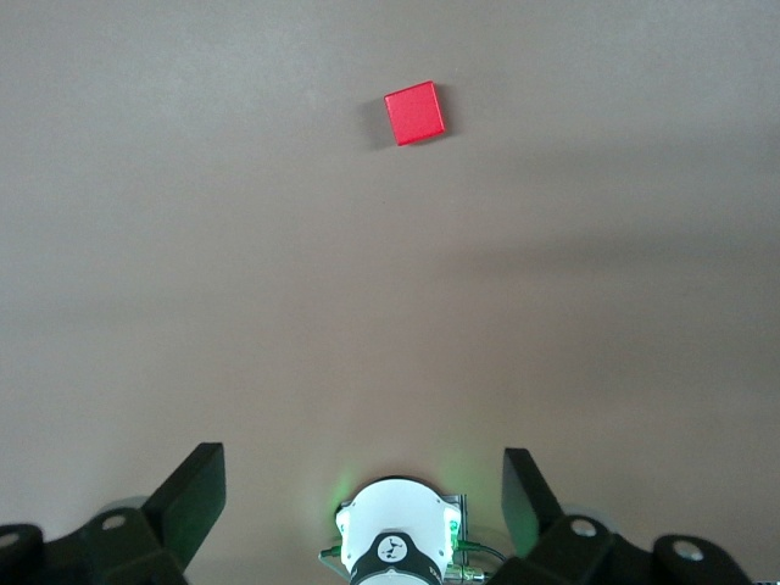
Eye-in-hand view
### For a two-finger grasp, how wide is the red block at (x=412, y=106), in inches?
2.0 inches

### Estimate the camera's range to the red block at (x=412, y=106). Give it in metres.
0.461 metres

